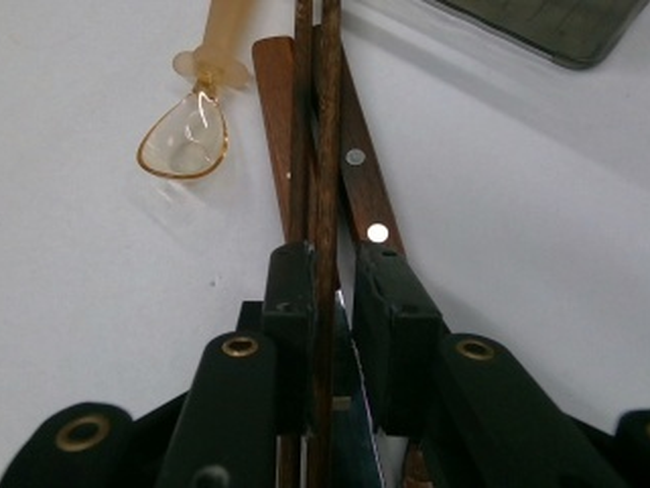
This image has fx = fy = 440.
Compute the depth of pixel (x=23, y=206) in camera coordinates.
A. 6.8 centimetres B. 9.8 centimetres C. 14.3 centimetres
C. 14.3 centimetres

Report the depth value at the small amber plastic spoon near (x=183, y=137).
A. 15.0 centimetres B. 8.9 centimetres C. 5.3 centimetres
A. 15.0 centimetres

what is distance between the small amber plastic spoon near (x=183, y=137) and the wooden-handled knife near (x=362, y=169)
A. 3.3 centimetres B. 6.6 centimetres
B. 6.6 centimetres

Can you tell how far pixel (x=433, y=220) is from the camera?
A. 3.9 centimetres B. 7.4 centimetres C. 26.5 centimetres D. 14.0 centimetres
D. 14.0 centimetres

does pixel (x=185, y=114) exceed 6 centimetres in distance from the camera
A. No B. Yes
B. Yes

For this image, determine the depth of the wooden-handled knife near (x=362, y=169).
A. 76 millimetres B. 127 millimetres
B. 127 millimetres

